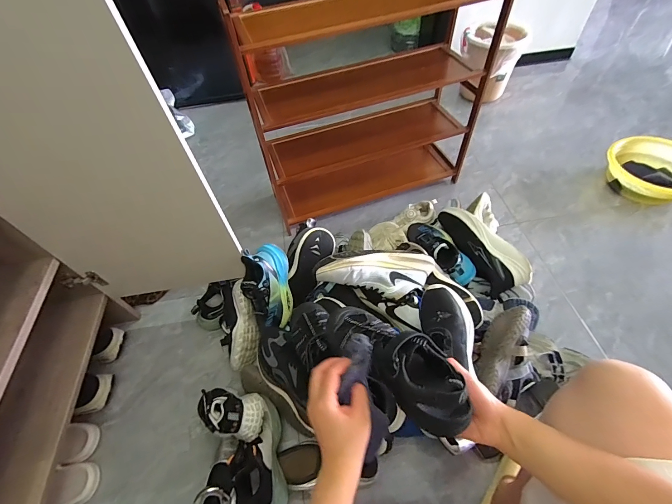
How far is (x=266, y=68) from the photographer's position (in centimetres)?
163.8

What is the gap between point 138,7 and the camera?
79.54 inches

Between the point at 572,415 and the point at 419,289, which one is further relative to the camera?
the point at 419,289

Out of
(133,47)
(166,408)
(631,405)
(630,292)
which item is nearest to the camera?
(631,405)

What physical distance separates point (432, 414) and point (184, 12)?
2772mm

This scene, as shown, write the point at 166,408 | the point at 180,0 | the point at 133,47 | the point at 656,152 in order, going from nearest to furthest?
1. the point at 133,47
2. the point at 166,408
3. the point at 656,152
4. the point at 180,0

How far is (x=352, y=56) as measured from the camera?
187.2 centimetres

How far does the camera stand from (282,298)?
32.18 inches

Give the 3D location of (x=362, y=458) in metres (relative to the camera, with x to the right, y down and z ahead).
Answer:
(0.030, 0.234, 0.363)

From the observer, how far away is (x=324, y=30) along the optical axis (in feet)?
3.770

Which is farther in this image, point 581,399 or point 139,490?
point 139,490

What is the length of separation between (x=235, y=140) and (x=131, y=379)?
998 millimetres

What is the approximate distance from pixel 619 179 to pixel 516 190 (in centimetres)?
31.1

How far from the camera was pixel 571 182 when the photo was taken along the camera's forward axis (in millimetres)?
1140

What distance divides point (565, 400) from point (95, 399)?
38.45 inches

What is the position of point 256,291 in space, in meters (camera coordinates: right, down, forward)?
(-0.194, 0.096, 0.783)

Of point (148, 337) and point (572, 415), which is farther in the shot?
point (148, 337)

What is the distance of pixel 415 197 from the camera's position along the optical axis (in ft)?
3.874

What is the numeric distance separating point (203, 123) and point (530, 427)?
1605 millimetres

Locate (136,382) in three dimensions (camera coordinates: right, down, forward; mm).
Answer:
(-523, 343, 839)

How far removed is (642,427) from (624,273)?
0.746m

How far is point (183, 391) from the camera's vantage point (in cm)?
81.8

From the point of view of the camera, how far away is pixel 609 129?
4.575ft
